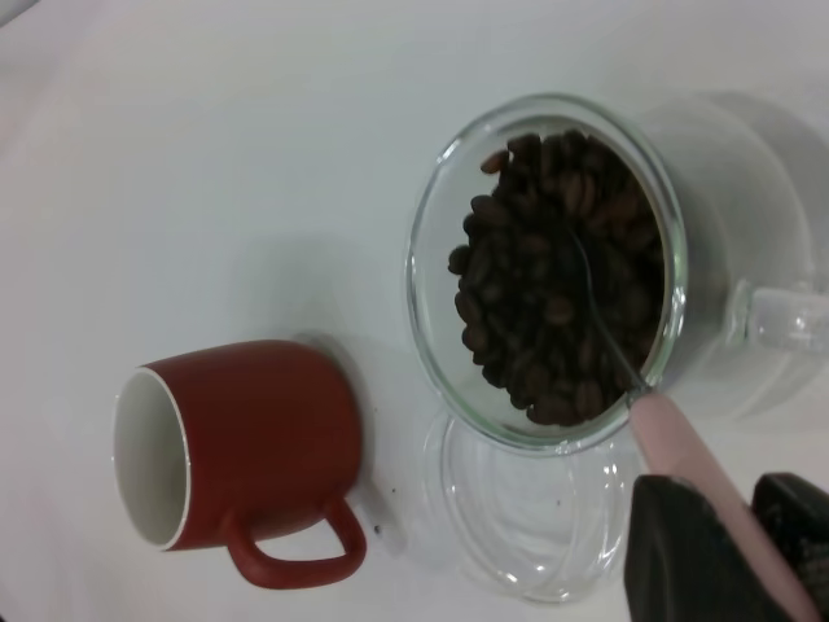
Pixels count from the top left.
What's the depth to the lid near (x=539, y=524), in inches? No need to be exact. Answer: Roughly 12 in.
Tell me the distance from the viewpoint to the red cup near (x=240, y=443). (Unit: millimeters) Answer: About 321 mm.
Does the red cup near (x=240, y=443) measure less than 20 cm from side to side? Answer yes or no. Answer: Yes
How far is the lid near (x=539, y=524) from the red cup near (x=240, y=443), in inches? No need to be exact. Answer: About 5 in, straight-line.
